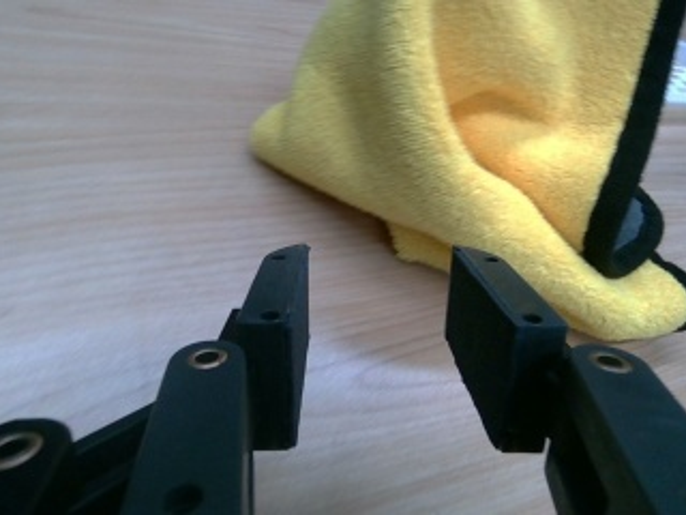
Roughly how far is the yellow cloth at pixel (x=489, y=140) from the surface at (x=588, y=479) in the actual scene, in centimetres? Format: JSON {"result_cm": 12.8}
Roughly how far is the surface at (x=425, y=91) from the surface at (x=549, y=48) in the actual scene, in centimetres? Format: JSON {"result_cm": 5.0}
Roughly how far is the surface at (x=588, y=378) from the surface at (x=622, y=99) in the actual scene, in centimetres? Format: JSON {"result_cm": 13.3}
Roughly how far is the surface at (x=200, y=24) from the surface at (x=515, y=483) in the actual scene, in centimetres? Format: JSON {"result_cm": 27.2}
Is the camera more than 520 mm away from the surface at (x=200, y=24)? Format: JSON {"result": false}
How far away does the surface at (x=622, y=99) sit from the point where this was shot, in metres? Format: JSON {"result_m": 0.159}
